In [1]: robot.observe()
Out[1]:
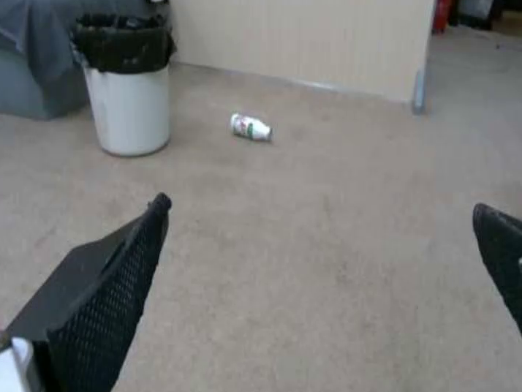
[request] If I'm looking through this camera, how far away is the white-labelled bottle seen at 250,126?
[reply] 117.2cm.
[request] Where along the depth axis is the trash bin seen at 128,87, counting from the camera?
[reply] 98.1cm.
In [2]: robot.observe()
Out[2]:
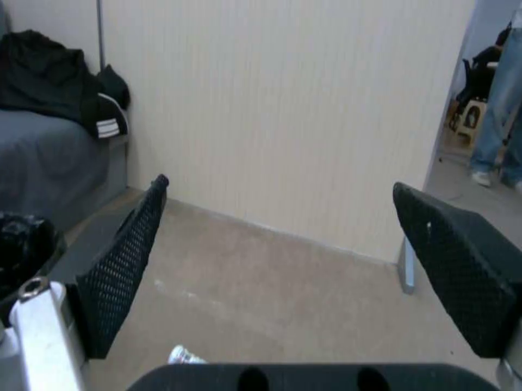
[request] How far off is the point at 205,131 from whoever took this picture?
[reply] 109.6cm.
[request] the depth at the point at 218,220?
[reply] 113.6cm.
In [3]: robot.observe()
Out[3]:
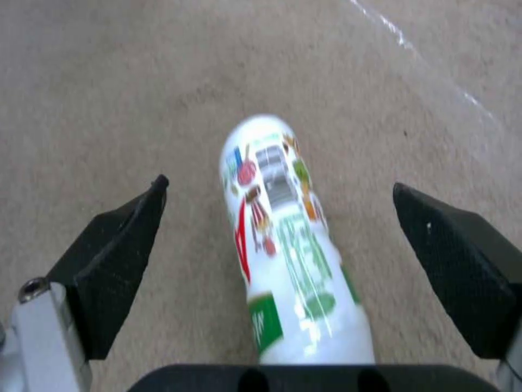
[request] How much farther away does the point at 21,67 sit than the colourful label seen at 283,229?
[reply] 12.8cm.
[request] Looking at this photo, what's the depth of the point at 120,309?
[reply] 8.6cm.
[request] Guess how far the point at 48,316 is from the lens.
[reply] 6.3cm.
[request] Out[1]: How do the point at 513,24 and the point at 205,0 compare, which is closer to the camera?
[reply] The point at 205,0.
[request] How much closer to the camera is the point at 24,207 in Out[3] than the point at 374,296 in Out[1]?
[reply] 45.2cm.
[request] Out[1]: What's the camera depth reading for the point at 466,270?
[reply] 70.5cm.
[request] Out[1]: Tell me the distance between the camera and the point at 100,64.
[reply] 95.1cm.
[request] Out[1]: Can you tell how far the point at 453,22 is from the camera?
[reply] 394.7cm.
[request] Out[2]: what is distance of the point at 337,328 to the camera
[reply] 77.6cm.
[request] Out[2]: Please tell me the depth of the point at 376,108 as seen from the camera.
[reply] 94.6cm.
